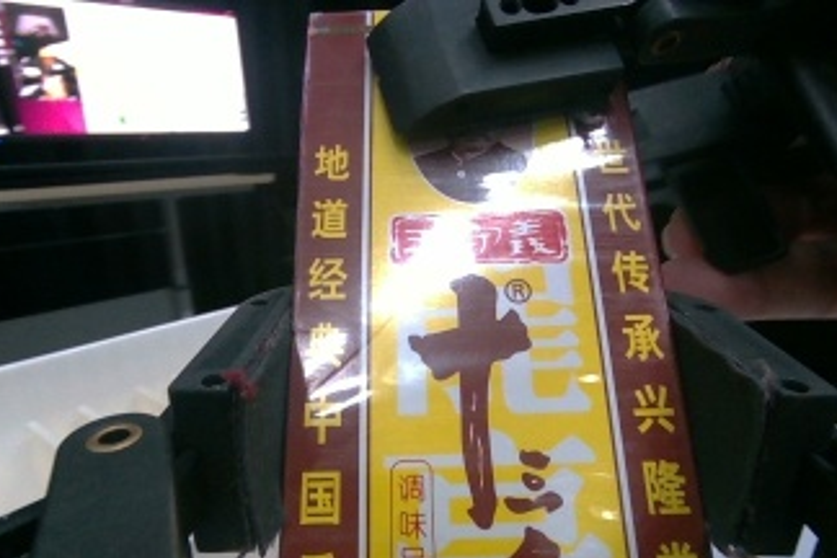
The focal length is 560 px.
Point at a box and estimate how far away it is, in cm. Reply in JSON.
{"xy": [494, 499], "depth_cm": 7.0}
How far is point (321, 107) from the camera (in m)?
0.093
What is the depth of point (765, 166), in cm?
13.4
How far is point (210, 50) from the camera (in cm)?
161.2
